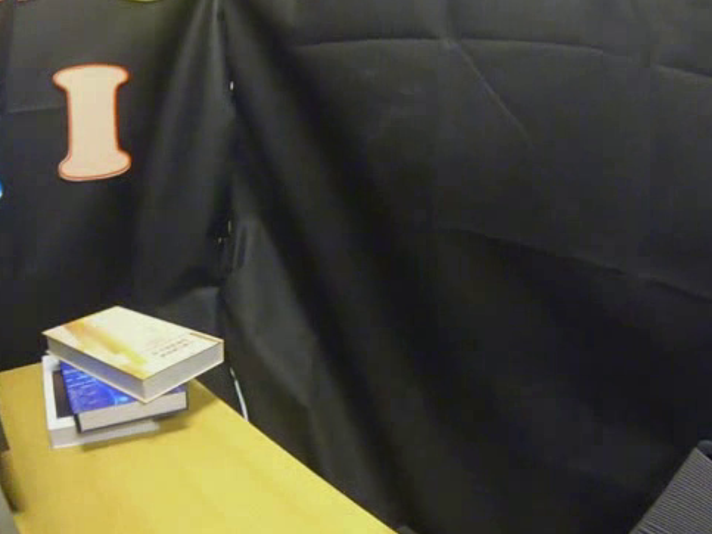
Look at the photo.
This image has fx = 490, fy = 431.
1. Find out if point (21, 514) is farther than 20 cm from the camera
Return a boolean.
true
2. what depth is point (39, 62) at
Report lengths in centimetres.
The depth is 69.6 cm.
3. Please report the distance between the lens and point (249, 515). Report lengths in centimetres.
Its depth is about 47.6 cm.
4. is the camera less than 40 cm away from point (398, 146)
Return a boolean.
false
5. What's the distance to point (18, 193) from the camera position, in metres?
Point (18, 193) sits about 0.706 m away.
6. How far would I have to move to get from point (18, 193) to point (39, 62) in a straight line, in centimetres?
Looks like 32.1 cm.
